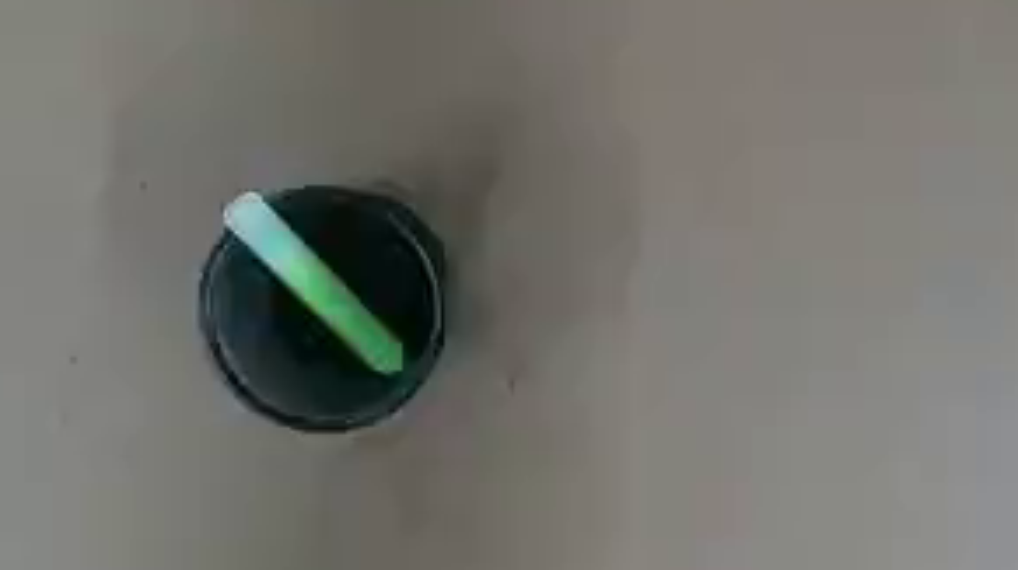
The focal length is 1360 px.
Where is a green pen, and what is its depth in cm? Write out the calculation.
Pixel: (253, 218)
Endpoints: (235, 201), (396, 371)
Size in pixels = √((396 − 235)² + (371 − 201)²) = 234 px
Actual size ≈ 8.5 cm
Depth = focal length × actual size / size in pixels = 1360 × 8.5 / 234 = 49.4 cm
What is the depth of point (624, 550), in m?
0.597
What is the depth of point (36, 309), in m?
0.583
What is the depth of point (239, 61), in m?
0.575
